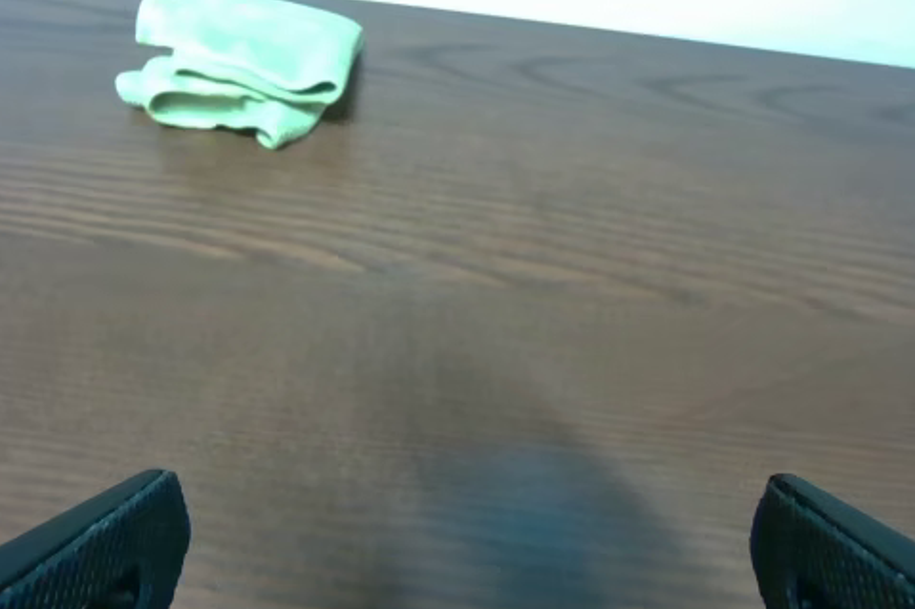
<question>For the TCP to reach the cloth at x=255, y=69, what translation is needed in the TCP frame? Roughly is fine. Reply in plain English.</question>
<answer>Getting the fingertips onto the cloth at x=255, y=69 requires moving 0.13 meters left, 0.03 meters up and 0.32 meters forward.</answer>
